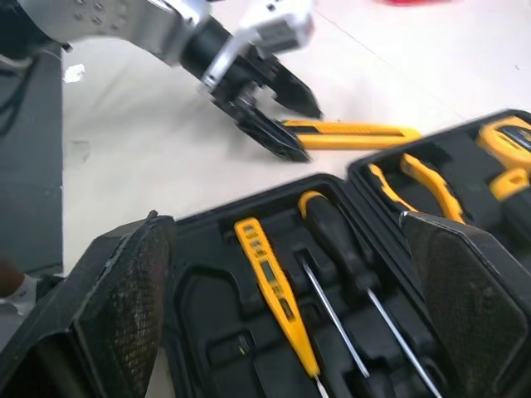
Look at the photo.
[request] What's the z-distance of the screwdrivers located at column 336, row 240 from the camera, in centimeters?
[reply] Close to 21.7 centimeters.
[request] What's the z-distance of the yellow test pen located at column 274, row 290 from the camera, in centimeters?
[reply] Close to 20.3 centimeters.
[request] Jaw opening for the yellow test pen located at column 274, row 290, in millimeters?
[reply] It measures about 16 millimeters.
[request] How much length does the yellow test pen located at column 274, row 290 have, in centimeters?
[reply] Roughly 11.1 centimeters at its longest.
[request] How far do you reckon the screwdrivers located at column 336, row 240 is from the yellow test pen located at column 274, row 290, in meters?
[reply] I'd say 0.053 meters.
